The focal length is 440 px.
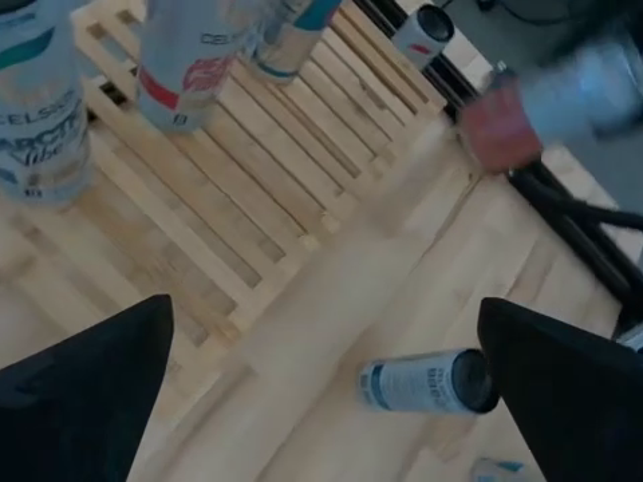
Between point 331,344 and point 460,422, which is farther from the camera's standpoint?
point 460,422

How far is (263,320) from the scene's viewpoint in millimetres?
473

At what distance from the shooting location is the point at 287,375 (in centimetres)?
46.6

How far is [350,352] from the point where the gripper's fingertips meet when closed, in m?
0.41

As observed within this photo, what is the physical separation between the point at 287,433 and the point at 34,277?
30.0 cm

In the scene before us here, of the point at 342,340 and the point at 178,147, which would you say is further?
the point at 342,340

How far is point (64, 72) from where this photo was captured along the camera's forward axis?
17.3 centimetres

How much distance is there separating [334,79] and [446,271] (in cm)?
33.0

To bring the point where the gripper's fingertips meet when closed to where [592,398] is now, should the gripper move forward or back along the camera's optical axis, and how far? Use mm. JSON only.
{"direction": "back", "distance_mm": 34}

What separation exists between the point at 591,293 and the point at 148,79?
0.76 meters

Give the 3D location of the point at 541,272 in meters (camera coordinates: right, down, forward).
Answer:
(0.347, 0.050, 0.703)

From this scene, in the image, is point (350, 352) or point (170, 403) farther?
point (350, 352)

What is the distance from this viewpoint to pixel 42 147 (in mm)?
199

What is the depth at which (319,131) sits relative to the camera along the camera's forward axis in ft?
1.22

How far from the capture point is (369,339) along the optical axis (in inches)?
20.69

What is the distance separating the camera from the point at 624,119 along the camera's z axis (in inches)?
12.84

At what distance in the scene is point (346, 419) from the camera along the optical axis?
48.0 cm

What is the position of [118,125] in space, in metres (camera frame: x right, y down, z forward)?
(-0.142, -0.081, 0.296)

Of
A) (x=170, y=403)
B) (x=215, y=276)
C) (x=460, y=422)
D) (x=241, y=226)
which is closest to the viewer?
(x=170, y=403)

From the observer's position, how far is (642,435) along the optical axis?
6.7 centimetres

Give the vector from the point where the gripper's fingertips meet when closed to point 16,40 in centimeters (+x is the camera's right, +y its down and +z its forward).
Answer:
(-10.8, -8.8, 3.1)

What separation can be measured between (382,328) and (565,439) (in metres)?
0.46

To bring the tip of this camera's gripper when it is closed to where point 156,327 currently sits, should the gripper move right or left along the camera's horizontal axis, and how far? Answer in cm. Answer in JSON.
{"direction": "left", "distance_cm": 4.0}

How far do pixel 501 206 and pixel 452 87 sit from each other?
8.37 inches

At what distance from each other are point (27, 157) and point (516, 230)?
2.231ft

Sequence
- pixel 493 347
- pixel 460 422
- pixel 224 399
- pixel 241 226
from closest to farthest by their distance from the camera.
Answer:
pixel 493 347 → pixel 241 226 → pixel 224 399 → pixel 460 422

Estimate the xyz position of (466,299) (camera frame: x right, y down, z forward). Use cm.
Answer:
(20.1, 8.1, 61.5)
